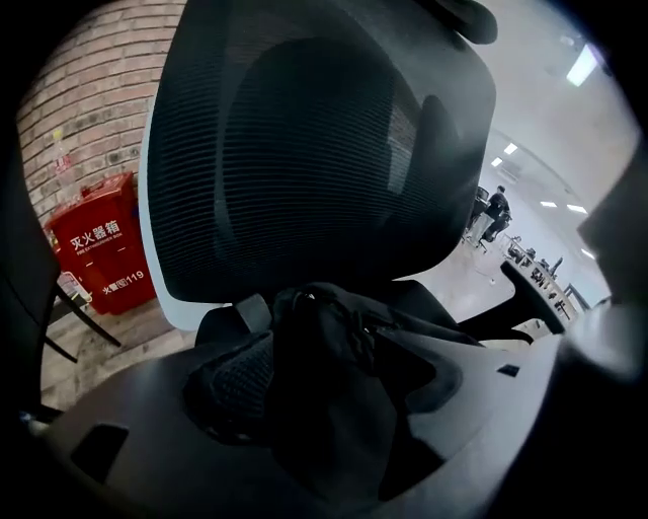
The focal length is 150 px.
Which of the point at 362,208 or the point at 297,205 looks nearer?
the point at 297,205

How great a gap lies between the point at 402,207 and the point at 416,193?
0.026m

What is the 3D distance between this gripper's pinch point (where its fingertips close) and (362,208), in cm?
11.2

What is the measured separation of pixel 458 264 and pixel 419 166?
2.411m

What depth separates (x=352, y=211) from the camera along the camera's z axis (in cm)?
14.4

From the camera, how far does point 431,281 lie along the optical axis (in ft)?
4.248

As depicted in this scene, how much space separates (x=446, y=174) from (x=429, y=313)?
26.2 centimetres

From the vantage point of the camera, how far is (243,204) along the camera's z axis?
4.10 inches

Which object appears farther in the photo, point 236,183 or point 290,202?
point 290,202

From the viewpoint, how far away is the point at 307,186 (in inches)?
4.44

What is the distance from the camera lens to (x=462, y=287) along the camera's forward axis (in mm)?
1417

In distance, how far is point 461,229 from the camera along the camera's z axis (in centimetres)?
22.5

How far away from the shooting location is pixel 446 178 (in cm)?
15.8

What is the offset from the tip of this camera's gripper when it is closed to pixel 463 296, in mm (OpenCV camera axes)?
(1525, 379, 1210)

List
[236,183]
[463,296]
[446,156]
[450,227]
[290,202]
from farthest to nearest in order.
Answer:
1. [463,296]
2. [450,227]
3. [446,156]
4. [290,202]
5. [236,183]

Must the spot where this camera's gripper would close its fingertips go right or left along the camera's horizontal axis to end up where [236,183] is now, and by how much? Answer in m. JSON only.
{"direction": "left", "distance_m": 0.070}

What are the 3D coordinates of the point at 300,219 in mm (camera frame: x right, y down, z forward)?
(-22, -34, 131)

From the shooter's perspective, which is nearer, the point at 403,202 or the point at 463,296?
the point at 403,202

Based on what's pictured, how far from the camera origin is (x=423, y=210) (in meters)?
0.178

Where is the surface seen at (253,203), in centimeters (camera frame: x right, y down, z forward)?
(-5.4, -4.1, 10.7)

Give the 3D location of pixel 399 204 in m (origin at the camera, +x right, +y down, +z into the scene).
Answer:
(0.085, -0.061, 0.159)

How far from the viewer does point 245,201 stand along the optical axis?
0.339 ft

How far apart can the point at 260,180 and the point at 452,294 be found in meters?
1.864

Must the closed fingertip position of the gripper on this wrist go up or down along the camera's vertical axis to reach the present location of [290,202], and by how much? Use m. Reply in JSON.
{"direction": "up", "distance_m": 0.098}

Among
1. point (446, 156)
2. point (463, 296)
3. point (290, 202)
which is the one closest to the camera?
point (290, 202)

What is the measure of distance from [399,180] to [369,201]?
0.042m
